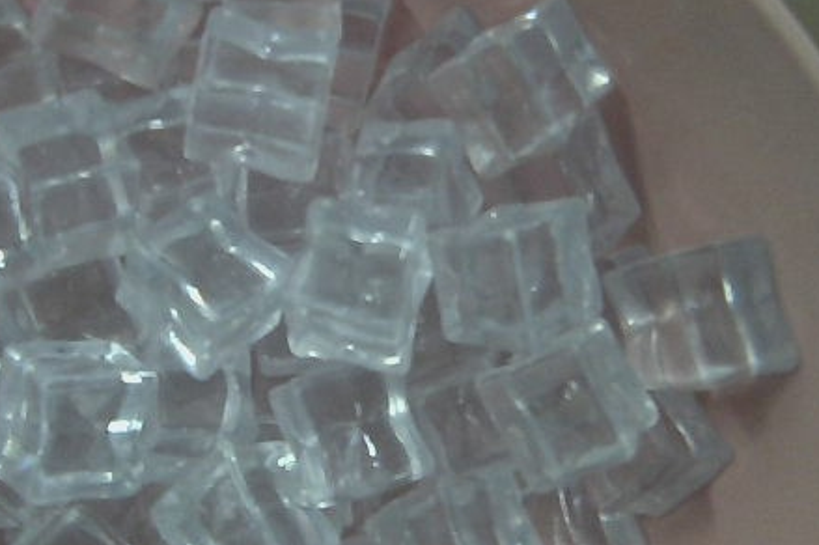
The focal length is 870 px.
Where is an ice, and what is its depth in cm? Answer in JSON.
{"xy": [702, 320], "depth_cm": 15.4}
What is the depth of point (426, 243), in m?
0.16
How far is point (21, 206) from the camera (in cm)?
15.2
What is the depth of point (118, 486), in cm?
15.6
